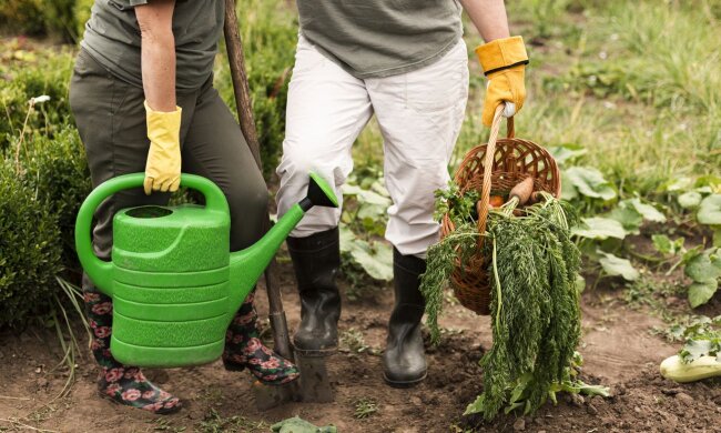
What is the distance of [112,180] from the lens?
2.51 metres

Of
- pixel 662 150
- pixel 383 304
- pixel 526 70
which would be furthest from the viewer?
pixel 526 70

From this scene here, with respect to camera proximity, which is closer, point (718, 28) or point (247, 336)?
point (247, 336)

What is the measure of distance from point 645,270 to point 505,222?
1.59 meters

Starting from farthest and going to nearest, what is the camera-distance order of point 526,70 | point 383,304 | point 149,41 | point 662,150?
point 526,70
point 662,150
point 383,304
point 149,41

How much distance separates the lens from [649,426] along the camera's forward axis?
2.79m

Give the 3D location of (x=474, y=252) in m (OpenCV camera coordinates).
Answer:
(0.32, 0.10, 2.65)

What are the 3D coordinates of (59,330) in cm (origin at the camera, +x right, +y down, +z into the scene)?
(-102, 38, 323)

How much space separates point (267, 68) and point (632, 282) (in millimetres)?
1942

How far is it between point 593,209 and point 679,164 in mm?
760

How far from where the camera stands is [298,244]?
305 cm

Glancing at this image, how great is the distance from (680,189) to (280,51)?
214cm

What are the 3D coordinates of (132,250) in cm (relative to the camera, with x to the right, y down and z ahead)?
(-59, 9, 249)

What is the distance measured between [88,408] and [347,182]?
1790 millimetres

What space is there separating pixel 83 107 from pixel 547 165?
137 cm

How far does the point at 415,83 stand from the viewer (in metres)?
2.86

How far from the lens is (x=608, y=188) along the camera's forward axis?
4.16m

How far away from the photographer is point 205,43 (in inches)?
102

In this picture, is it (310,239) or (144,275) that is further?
(310,239)

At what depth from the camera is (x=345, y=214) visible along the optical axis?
4.15 meters

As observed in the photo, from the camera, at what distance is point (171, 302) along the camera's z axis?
2.52 m

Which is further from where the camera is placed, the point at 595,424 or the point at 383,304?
the point at 383,304

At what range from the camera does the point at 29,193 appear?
121 inches
